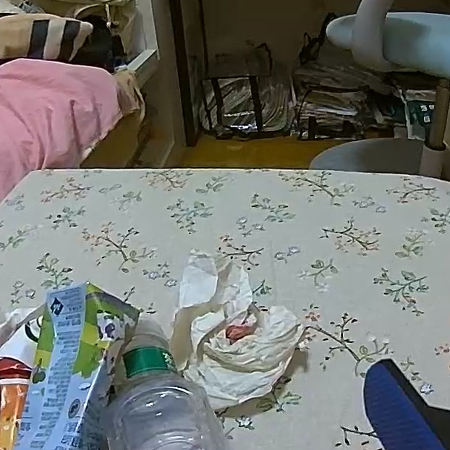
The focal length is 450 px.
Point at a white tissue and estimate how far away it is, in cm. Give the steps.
Location: (215, 292)
Endpoints: (179, 292), (276, 381)
Apparent span = √((276 − 179)² + (381 − 292)²) = 132 px
Real span ≈ 8.4 cm
Depth = focal length × real span / apparent span = 450 × 8.4 / 132 = 28.6 cm
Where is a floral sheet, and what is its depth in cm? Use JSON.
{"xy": [380, 259], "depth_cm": 35.7}
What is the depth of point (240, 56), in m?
1.587
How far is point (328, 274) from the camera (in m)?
0.352
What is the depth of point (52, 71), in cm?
71.0
